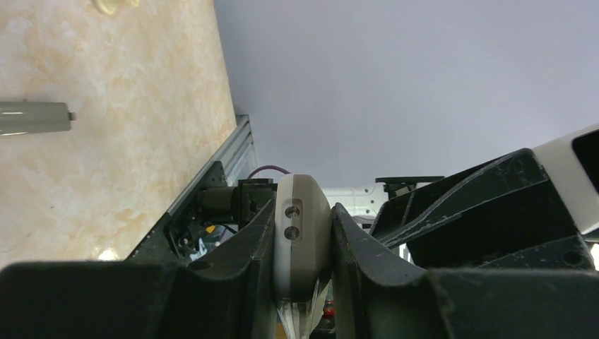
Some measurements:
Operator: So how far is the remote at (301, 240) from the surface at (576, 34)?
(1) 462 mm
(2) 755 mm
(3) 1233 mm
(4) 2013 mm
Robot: (2) 755 mm
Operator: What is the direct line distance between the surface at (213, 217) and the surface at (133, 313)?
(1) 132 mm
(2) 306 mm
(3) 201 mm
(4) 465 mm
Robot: (4) 465 mm
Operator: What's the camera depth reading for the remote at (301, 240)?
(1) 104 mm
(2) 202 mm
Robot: (1) 104 mm
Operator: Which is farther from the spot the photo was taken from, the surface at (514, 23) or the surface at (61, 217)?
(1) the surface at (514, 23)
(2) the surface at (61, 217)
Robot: (1) the surface at (514, 23)
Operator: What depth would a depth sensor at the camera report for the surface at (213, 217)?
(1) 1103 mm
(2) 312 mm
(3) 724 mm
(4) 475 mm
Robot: (4) 475 mm
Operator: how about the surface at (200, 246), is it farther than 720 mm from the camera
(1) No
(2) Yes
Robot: (1) No
